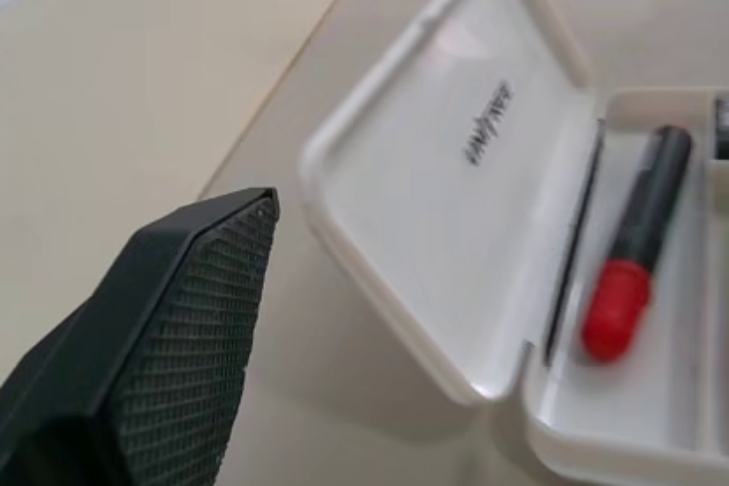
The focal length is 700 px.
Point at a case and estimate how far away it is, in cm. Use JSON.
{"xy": [452, 174], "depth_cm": 21.3}
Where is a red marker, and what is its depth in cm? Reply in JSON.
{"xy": [624, 293], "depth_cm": 21.4}
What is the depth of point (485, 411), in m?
0.207
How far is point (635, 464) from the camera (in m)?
0.175
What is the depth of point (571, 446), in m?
0.180
